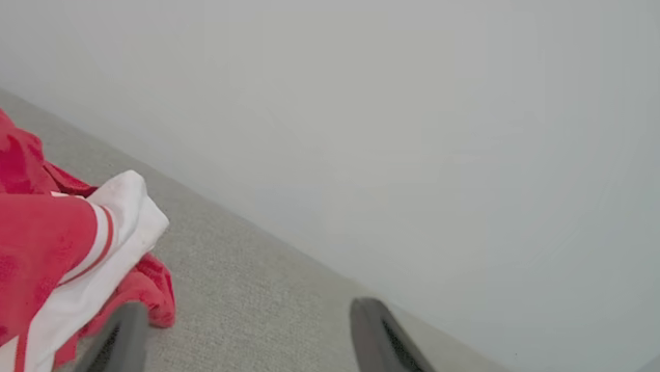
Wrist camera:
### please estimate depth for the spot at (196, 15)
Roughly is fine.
Roughly 19 in from the viewpoint.

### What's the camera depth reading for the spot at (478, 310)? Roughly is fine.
I'd estimate 27 in.

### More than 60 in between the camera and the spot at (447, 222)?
no

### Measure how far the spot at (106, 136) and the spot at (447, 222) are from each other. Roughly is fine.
Around 15 in.

